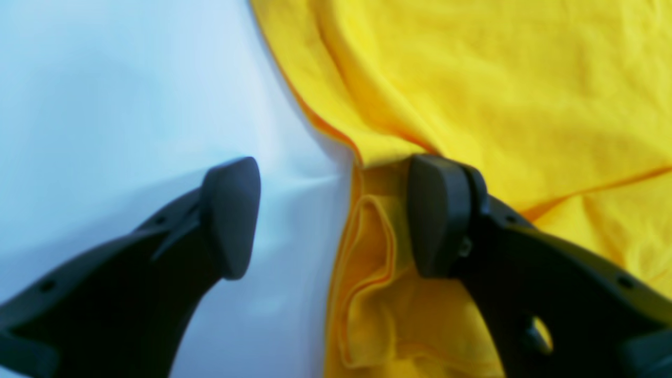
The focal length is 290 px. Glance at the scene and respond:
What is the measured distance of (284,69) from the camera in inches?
4.45

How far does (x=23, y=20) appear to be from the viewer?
0.352ft

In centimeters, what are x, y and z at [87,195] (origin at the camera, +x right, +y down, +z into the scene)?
(-10.0, 0.1, 11.1)

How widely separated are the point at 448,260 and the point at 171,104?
113 millimetres

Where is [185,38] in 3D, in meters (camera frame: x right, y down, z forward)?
(-0.060, -0.059, 0.109)

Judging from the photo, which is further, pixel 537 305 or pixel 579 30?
pixel 579 30

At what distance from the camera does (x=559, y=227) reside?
11.0cm

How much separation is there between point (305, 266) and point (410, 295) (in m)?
0.043

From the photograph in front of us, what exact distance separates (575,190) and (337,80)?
10.4 cm

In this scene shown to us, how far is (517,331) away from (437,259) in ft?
0.081

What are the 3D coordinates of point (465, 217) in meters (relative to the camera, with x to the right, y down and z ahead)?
(0.032, 0.007, 0.074)

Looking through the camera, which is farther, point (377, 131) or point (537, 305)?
point (377, 131)

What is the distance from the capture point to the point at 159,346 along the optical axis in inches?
2.62

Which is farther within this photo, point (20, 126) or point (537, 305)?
point (20, 126)

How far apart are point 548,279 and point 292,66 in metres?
0.106

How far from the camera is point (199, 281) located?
7.7cm

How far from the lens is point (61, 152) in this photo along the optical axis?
110mm

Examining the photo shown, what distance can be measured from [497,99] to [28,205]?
0.628 ft

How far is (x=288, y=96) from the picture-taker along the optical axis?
114 mm

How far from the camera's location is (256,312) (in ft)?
0.381

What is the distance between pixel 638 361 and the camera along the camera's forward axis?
0.140 ft
